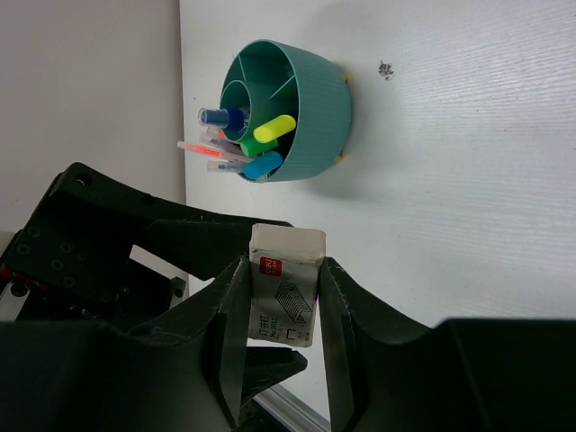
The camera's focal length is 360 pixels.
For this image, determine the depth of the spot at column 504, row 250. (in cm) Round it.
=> approx. 29 centimeters
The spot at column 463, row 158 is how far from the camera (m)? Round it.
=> approx. 0.31 meters
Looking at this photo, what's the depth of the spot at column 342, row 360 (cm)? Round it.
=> approx. 5 centimeters
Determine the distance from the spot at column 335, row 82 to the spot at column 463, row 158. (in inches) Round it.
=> approx. 6 inches
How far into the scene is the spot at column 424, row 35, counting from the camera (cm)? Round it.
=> approx. 33 centimeters
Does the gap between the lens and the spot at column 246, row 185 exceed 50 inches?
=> no
